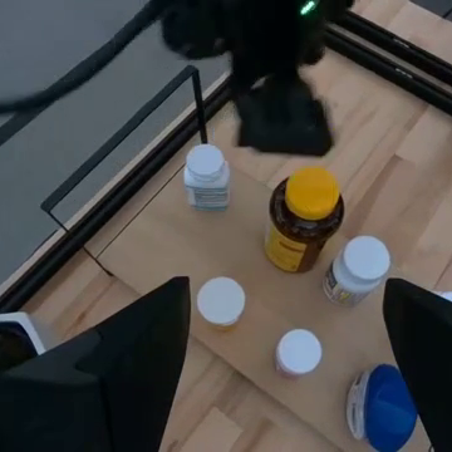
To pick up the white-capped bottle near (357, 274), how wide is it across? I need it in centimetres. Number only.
4.7
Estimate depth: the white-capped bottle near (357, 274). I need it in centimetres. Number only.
37.1
